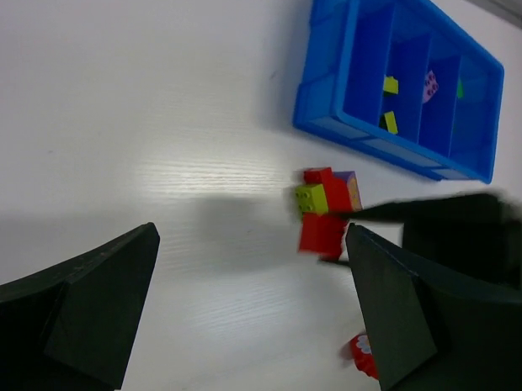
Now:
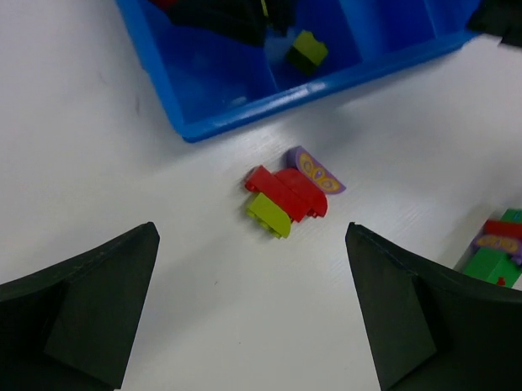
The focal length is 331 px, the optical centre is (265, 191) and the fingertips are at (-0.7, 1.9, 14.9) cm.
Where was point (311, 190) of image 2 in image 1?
[347, 202]
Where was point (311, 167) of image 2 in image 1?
[354, 189]
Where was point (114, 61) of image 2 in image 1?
[276, 39]
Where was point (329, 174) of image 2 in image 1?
[360, 201]
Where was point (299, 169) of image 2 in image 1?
[347, 185]
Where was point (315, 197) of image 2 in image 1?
[347, 208]
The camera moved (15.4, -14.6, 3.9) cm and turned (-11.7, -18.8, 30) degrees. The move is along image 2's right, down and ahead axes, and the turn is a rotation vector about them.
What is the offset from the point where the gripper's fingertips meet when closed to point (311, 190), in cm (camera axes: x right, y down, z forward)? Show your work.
Match in image 1: (347, 202)
Lens distortion: small
Without the rotation = (347, 202) rotated by (11.7, 18.8, -30) degrees = (451, 51)
Shift in x = 451 - 311 = 140 px
Pixels from centre = 451 - 265 = 186 px
Depth = (focal length * move right - pixels from centre * move ahead) / shift = (331 * 15.4 - 186 * 3.9) / 140 = (5097.4 - 725.4) / 140 = 4372 / 140 = 31.2 cm
Right of the camera = (x - centre x) * depth / focal length = (311 - 265) * 31.2 / 331 = 4.3 cm
Down from the camera = (y - centre y) * depth / focal length = (190 - 191) * 31.2 / 331 = -0.1 cm
From the fingertips = (right, down, depth) - fingertips = (4.3, -0.1, 31.2) - (-0.7, 1.9, 14.9) = (5.0, -2.0, 16.3) cm
Between the fingers? no
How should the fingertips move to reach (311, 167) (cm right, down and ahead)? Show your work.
Match in image 1: (354, 189)
Lens distortion: small
Without the rotation = (354, 189) rotated by (11.7, 18.8, -30) degrees = (452, 32)
Shift in x = 452 - 311 = 141 px
Pixels from centre = 452 - 265 = 187 px
Depth = (focal length * move right - pixels from centre * move ahead) / shift = (331 * 15.4 - 187 * 3.9) / 141 = (5097.4 - 729.3) / 141 = 4368.1 / 141 = 31.0 cm
Right of the camera = (x - centre x) * depth / focal length = (311 - 265) * 31.0 / 331 = 4.3 cm
Down from the camera = (y - centre y) * depth / focal length = (167 - 191) * 31.0 / 331 = -2.2 cm
From the fingertips = (right, down, depth) - fingertips = (4.3, -2.2, 31.0) - (-0.7, 1.9, 14.9) = (5.0, -4.1, 16.1) cm
Between the fingers? no
